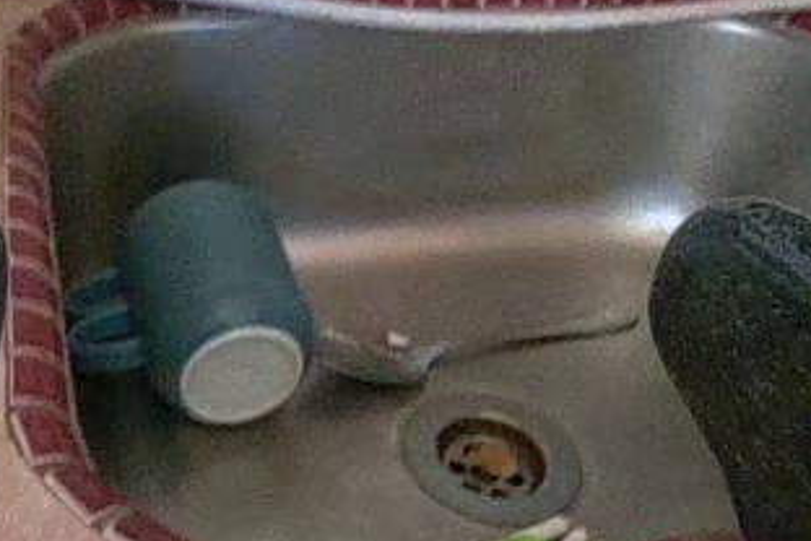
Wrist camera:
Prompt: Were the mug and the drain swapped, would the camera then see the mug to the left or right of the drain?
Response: Right.

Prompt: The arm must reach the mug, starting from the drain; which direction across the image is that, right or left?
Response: Left.

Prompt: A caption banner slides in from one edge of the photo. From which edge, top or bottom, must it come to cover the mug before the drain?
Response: Top.

